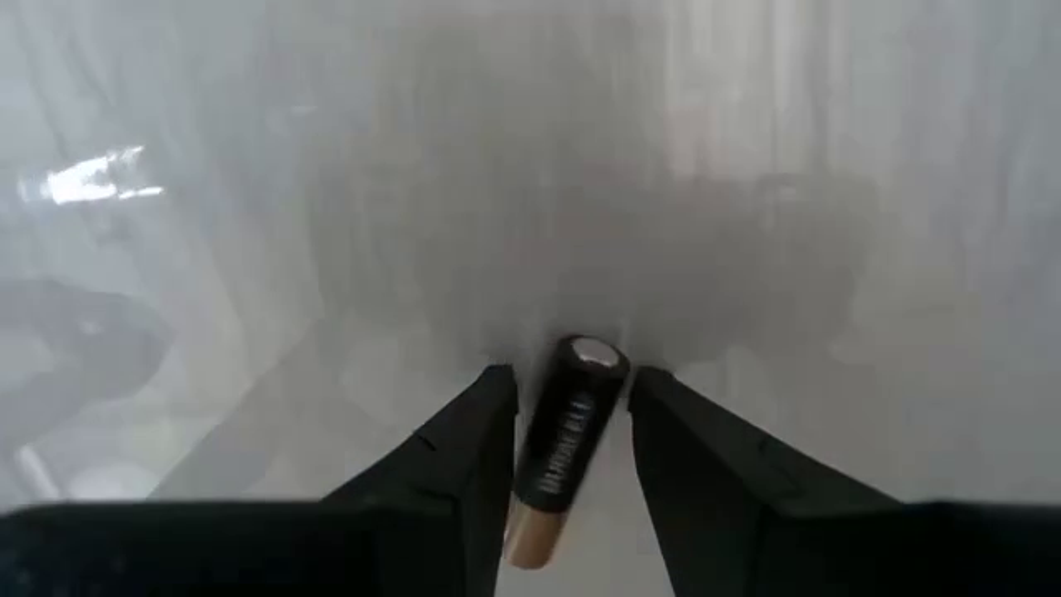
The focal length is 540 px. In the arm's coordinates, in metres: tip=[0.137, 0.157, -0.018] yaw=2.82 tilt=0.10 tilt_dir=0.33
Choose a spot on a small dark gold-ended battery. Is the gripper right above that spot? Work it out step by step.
Small dark gold-ended battery: pixel (561, 443)
Where the gripper would land: (580, 389)
Gap right in the image ≈ -0.004 m
Gap up in the image ≈ 0.000 m
Image right, in the arm's axes = (cos(yaw), sin(yaw)) = (cos(2.82), sin(2.82)) = (-0.949, 0.316)
Image up, in the arm's axes = (-sin(yaw), cos(yaw)) = (-0.316, -0.949)
Move = gap right * image right + gap up * image up = -0.004 * (-0.949, 0.316) + 0.000 * (-0.316, -0.949) = (0.004, -0.001) m
New position = tip + move = (0.137, 0.157) + (0.004, -0.001) = (0.141, 0.156) m
Length of the move = sqrt(0.004^2 + (-0.001)^2) = 0.004 m
Lined up (within 0.02 m)? 0.004 < 0.02, so yes
